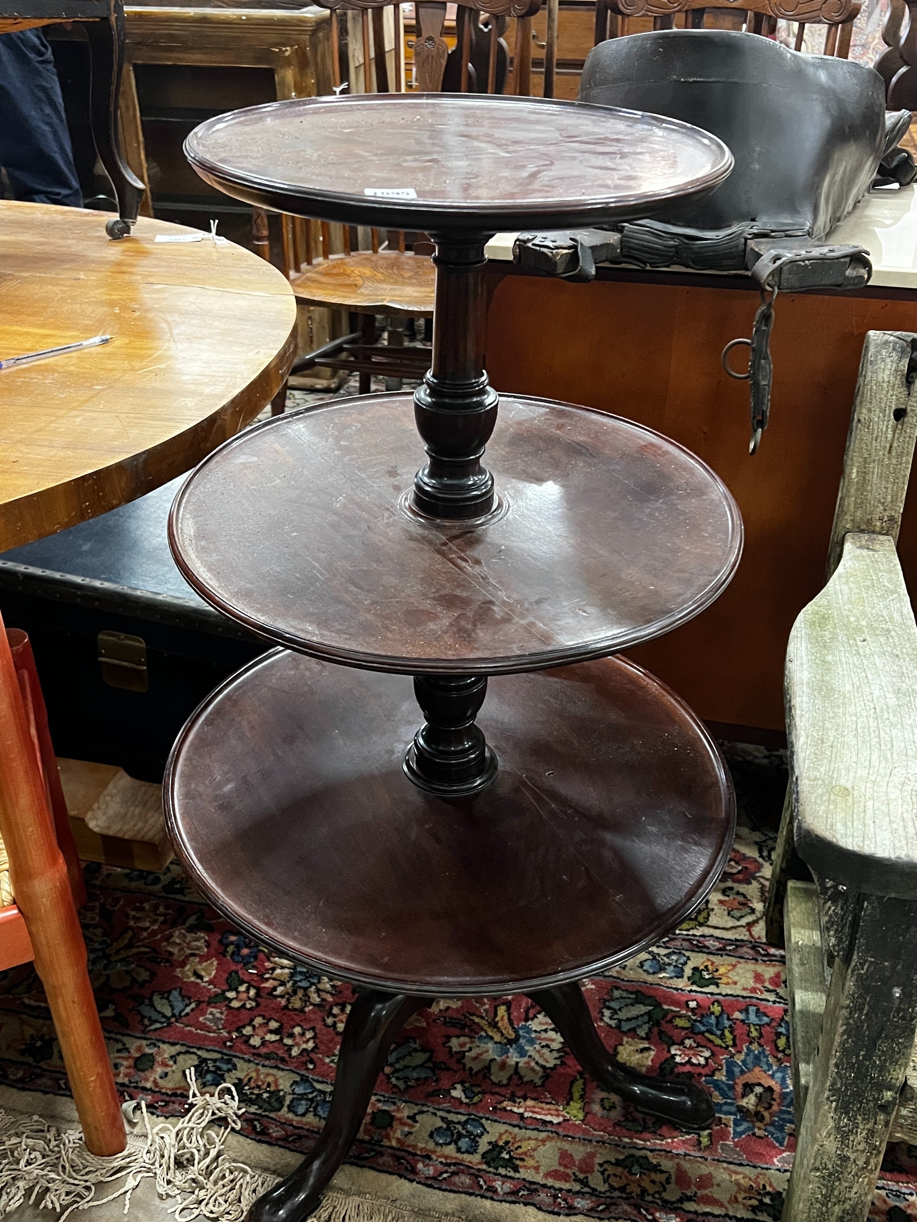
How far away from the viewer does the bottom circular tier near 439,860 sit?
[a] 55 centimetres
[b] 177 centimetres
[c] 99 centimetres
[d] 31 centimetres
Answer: b
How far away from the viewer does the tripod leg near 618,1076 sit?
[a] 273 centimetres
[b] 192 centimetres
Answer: b
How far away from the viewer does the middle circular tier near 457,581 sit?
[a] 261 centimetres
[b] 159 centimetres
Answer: b
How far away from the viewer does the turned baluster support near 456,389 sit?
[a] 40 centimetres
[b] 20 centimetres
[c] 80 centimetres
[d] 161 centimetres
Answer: d
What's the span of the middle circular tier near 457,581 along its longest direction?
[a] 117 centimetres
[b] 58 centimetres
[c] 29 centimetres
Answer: b
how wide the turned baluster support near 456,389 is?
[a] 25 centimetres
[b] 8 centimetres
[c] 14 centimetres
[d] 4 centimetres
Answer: b
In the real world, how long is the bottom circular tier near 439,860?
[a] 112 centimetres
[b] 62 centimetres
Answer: b
